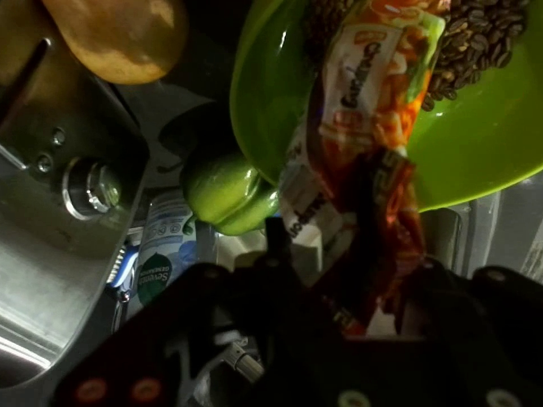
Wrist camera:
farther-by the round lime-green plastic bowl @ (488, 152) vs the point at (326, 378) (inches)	8
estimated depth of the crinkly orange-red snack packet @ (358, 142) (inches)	6
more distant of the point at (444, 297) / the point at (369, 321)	point at (369, 321)
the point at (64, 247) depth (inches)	9
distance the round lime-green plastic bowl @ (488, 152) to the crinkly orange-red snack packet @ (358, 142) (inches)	6
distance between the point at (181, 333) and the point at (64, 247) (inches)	6
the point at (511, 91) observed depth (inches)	10
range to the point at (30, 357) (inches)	9
